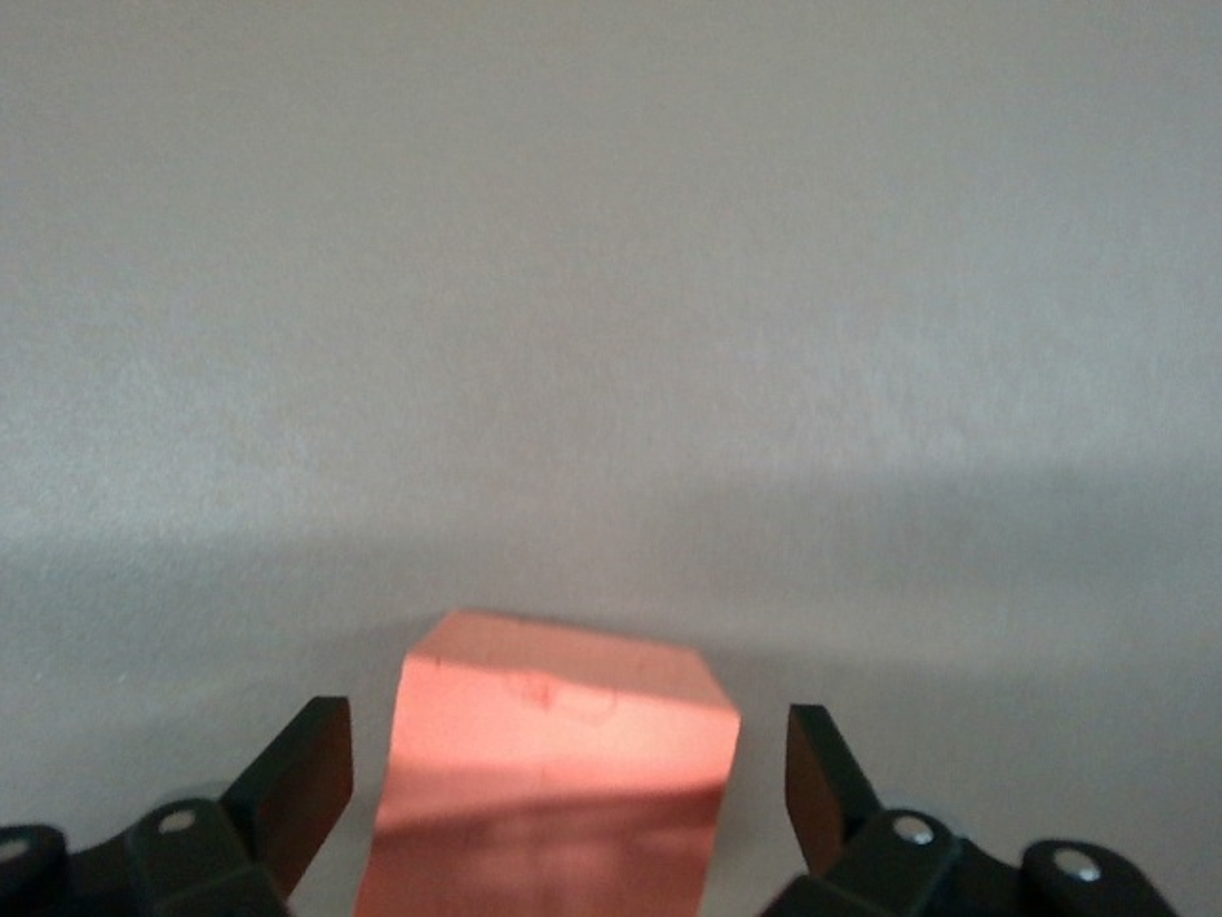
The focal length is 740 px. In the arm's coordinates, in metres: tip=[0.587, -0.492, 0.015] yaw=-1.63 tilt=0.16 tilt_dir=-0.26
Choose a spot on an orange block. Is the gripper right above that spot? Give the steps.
Orange block: pixel (556, 774)
Going straight down, the gripper lands at: (570, 746)
Gap right in the picture ≈ -0.001 m
Gap up in the picture ≈ 0.007 m, after correcting for the viewing angle (in raw pixels, the point is below the landing spot)
Picture right, in the arm's axes = (cos(yaw), sin(yaw)) = (cos(-1.63), sin(-1.63)) = (-0.059, -0.998)
Picture up, in the arm's axes = (-sin(yaw), cos(yaw)) = (0.998, -0.059)
Move = gap right * picture right + gap up * picture up = -0.001 * (-0.059, -0.998) + 0.007 * (0.998, -0.059) = (0.007, 0.001) m
New position = tip + move = (0.587, -0.492) + (0.007, 0.001) = (0.594, -0.491) m
Distance to move = sqrt(0.007^2 + 0.001^2) = 0.007 m
Lined up (within 0.02 m)? 0.007 < 0.02, so yes
